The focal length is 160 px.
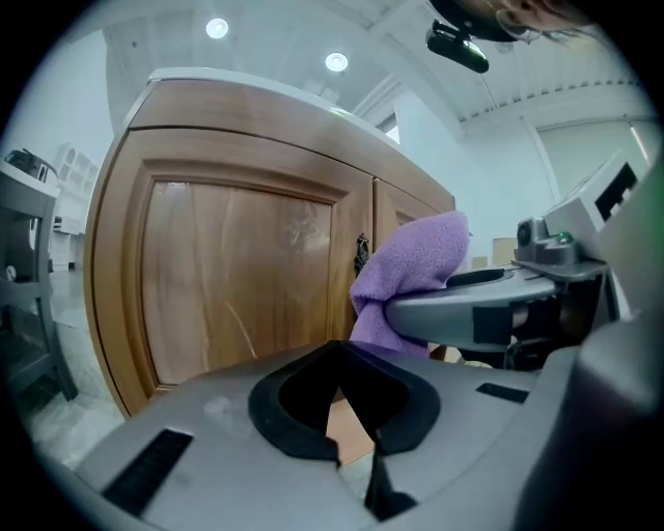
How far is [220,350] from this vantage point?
108 millimetres

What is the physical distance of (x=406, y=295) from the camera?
9.7 cm

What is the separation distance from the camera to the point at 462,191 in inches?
70.99

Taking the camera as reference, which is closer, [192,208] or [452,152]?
[192,208]

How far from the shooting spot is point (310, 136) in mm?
136

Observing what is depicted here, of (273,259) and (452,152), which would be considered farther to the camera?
(452,152)

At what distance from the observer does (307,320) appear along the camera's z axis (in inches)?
5.80

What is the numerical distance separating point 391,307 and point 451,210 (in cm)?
35.2

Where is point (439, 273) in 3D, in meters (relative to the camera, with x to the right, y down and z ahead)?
(0.066, 0.005, 0.088)

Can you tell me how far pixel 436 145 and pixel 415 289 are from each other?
3.275 metres

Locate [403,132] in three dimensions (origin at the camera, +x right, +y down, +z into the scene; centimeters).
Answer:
(141.6, -275.4, 252.9)

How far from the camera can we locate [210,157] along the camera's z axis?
9.4 centimetres

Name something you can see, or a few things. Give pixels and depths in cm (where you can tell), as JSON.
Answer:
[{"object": "grey rack", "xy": [25, 271]}, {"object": "cloth", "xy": [415, 259], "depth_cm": 9.1}]

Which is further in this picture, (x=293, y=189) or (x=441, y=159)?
(x=441, y=159)

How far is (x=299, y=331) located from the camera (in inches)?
5.64

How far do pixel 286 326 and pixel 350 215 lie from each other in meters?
0.128

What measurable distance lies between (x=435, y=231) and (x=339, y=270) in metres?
0.095

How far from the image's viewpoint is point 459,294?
71mm
